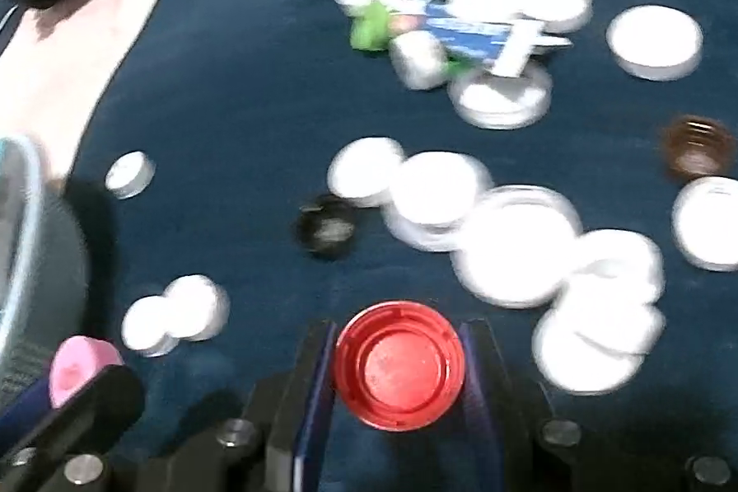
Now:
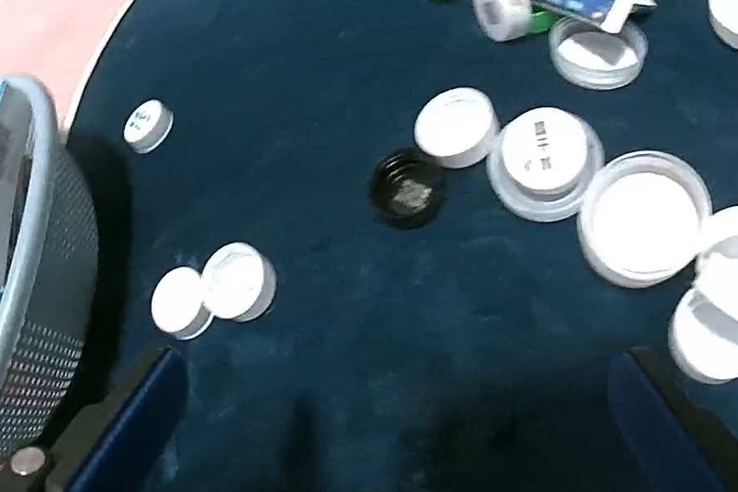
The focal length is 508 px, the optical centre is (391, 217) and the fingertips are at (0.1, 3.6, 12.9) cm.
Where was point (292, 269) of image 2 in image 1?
[235, 297]
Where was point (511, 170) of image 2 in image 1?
[401, 209]
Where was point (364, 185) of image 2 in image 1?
[293, 224]
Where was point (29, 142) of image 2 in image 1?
[24, 190]
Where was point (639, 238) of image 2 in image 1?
[512, 264]
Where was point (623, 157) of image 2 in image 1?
[497, 192]
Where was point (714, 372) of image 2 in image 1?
[583, 384]
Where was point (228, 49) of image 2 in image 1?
[197, 105]
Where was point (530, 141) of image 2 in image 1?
[417, 182]
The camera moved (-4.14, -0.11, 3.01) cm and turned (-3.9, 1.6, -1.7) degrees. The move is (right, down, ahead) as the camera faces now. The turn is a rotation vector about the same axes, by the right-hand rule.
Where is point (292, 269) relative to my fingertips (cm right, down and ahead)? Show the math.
Match in image 1: (235, 297)
Lens distortion: too large to triangulate
Depth by eye ≈ 20.2 cm
Right of the camera = (x - centre x) · depth / focal length = (292 - 391) · 20.2 / 508 = -3.9 cm
Down from the camera = (y - centre y) · depth / focal length = (269 - 217) · 20.2 / 508 = 2.1 cm
From the fingertips = (right, down, depth) - fingertips = (-3.9, 2.1, 20.2) - (0.1, 3.6, 12.9) = (-4.0, -1.5, 7.3) cm
Between the fingers? no
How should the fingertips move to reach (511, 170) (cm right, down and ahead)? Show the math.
Match in image 1: (401, 209)
Lens distortion: small
Corrected for the turn = (401, 209) rotated by (3.9, -1.6, 1.7) degrees = (388, 174)
Shift in x = 388 - 511 = -123 px
Pixels from centre = 388 - 391 = -3 px
Depth = (focal length · move right - pixels from centre · move ahead) / shift = (508 · (-4.14) - (-3) · 3.01) / (-123) = (-2103.12 - (-9.03)) / (-123) = -2094.09 / (-123) = 17.0 cm
Right of the camera = (x - centre x) · depth / focal length = (511 - 391) · 17.0 / 508 = 4.0 cm
Down from the camera = (y - centre y) · depth / focal length = (170 - 217) · 17.0 / 508 = -1.6 cm
From the fingertips = (right, down, depth) - fingertips = (4.0, -1.6, 17.0) - (0.1, 3.6, 12.9) = (3.9, -5.2, 4.1) cm
Between the fingers? no
